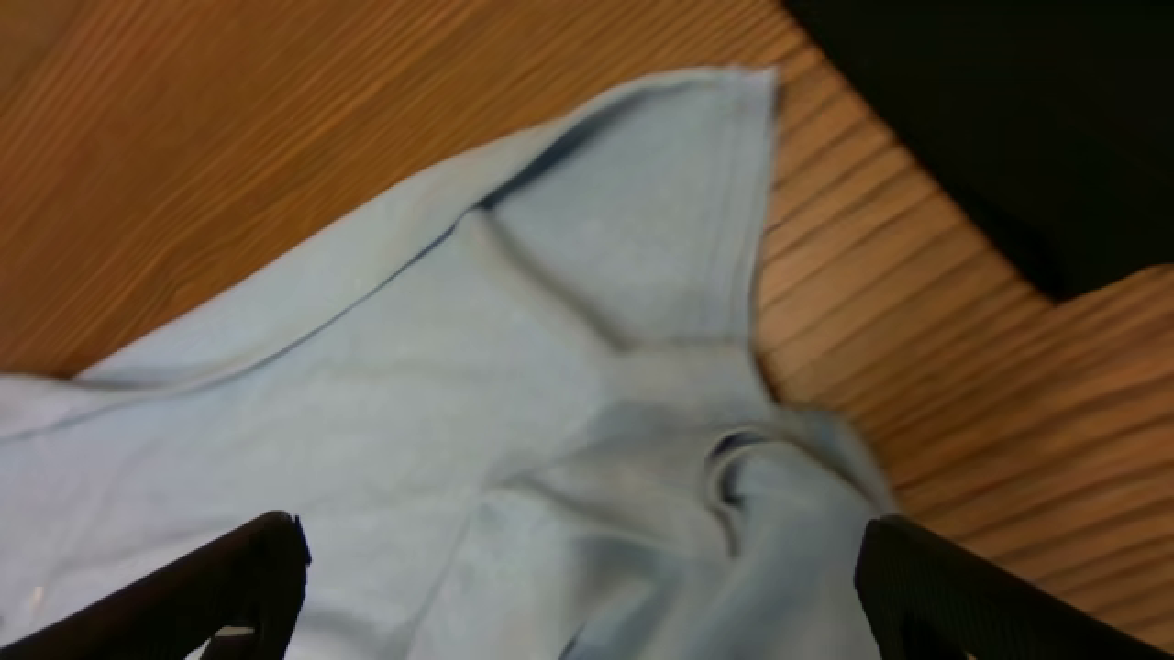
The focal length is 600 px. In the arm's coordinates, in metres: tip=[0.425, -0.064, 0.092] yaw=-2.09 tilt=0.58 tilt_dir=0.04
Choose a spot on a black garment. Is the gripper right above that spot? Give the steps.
Black garment: at (1020, 88)
Going straight down, the gripper lands at: (681, 458)
Gap right in the image ≈ 0.093 m
Gap up in the image ≈ 0.104 m
Image right, in the arm's axes = (cos(yaw), sin(yaw)) = (cos(-2.09), sin(-2.09)) = (-0.496, -0.868)
Image up, in the arm's axes = (-sin(yaw), cos(yaw)) = (0.868, -0.496)
Move = gap right × image right + gap up × image up = 0.093 × (-0.496, -0.868) + 0.104 × (0.868, -0.496) = (0.044, -0.132) m
Goal = tip + move = (0.425, -0.064) + (0.044, -0.132) = (0.469, -0.196) m
Length of the move = √(0.044² + (-0.132)²) = 0.139 m
Lined up (within 0.02 m)? 0.139 ≥ 0.02, so no
